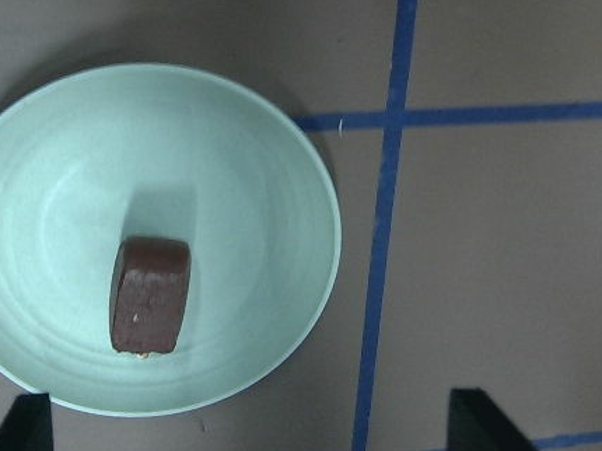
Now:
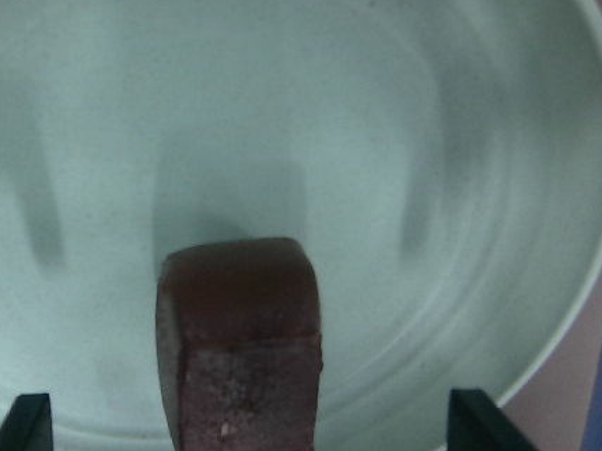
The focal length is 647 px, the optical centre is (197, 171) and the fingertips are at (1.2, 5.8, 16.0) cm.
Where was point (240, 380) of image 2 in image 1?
[146, 290]
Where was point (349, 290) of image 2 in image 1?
[216, 282]
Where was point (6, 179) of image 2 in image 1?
[59, 189]
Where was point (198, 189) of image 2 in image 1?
[146, 211]
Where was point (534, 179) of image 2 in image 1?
[307, 236]
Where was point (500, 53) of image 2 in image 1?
[292, 174]
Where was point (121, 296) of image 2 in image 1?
[99, 260]
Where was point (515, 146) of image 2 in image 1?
[300, 219]
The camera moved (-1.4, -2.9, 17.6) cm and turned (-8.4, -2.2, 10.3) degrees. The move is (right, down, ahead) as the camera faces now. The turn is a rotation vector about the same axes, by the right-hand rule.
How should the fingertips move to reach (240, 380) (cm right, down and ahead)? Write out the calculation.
In image 1: (146, 290)
Lens distortion: small
Corrected for the turn = (146, 290) rotated by (8.4, 2.2, -10.3) degrees = (185, 199)
Disparity in y = 199 − 380 = -181 px
Pixels from centre = 199 − 171 = 28 px
Depth = (focal length × move down − pixels from centre × move ahead) / disparity = (647 × (-2.9) − 28 × 17.6) / (-181) = (-1876.3 − 492.8) / (-181) = -2369.1 / (-181) = 13.1 cm
Right of the camera = (x − centre x) × depth / focal length = (240 − 197) × 13.1 / 647 = 0.9 cm
Down from the camera = (y − centre y) × depth / focal length = (380 − 171) × 13.1 / 647 = 4.2 cm
Offset = (right, down, depth) − fingertips = (0.9, 4.2, 13.1) − (1.2, 5.8, 16.0) = (-0.3, -1.6, -2.9) cm
Between the fingers? no
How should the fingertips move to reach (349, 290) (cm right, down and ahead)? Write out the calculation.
In image 1: (216, 282)
Lens distortion: small
Corrected for the turn = (216, 282) rotated by (8.4, 2.2, -10.3) degrees = (251, 179)
Disparity in y = 179 − 290 = -111 px
Pixels from centre = 179 − 171 = 8 px
Depth = (focal length × move down − pixels from centre × move ahead) / disparity = (647 × (-2.9) − 8 × 17.6) / (-111) = (-1876.3 − 140.8) / (-111) = -2017.1 / (-111) = 18.2 cm
Right of the camera = (x − centre x) × depth / focal length = (349 − 197) × 18.2 / 647 = 4.3 cm
Down from the camera = (y − centre y) × depth / focal length = (290 − 171) × 18.2 / 647 = 3.3 cm
Offset = (right, down, depth) − fingertips = (4.3, 3.3, 18.2) − (1.2, 5.8, 16.0) = (3.1, -2.5, 2.2) cm
Between the fingers? no
